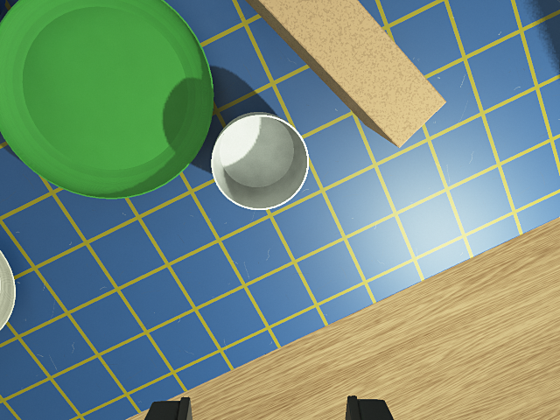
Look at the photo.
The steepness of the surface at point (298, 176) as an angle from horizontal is 85 degrees.
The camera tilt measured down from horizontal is 70 degrees.
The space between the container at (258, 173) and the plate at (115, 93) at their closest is 9 mm.
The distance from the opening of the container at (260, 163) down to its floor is 44 mm.
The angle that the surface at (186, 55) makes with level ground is 25 degrees.
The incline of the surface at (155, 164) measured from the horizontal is 23 degrees.
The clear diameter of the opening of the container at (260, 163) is 76 mm.
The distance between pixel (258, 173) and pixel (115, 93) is 137 mm.
